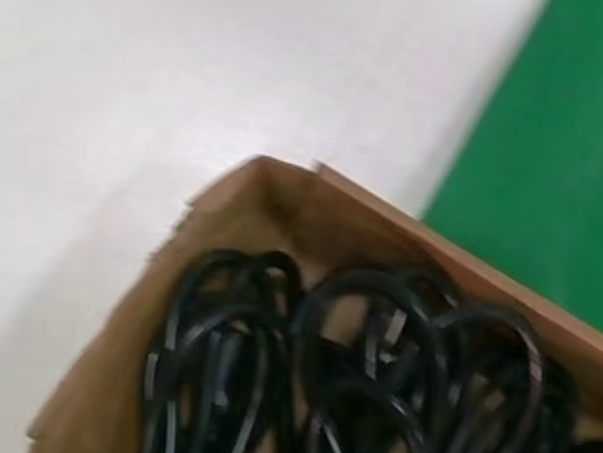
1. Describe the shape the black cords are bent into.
Rounded loops
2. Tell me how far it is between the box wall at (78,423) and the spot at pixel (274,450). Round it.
7 centimetres
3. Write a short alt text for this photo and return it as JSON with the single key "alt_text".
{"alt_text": "Blurry view of looped black cords in an open brown box, with white and green surfaces around it"}
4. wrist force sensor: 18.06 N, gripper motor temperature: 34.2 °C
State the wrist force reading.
18.06 N
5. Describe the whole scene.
An open brown box, seen from above and cut off by the bottom of the frame, holds a tangle of looped black cords. It sits on a pale, slightly shiny surface, with a flat green area at the upper right. The image is somewhat blurry.
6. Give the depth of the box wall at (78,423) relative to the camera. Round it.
25 centimetres
